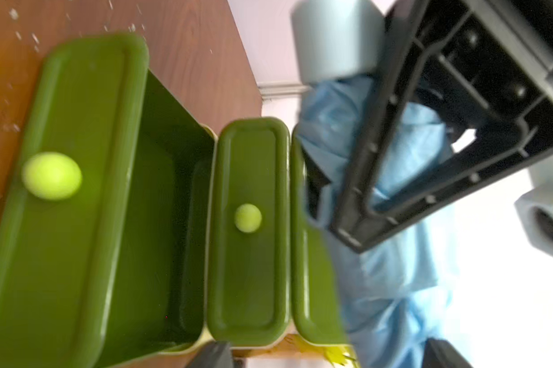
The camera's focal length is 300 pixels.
Q1. The spot at (66, 214), left or right of the fingertips, and how much?
A1. Left by 142 millimetres.

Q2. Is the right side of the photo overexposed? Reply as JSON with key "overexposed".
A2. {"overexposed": true}

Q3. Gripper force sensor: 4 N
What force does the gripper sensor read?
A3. The gripper force sensor reads 4 N.

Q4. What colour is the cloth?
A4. Light blue

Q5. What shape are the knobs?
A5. Round

Q6. How far ahead of the fingertips, in the direction they point, is the spot at (66, 214)?
A6. Roughly 83 millimetres.

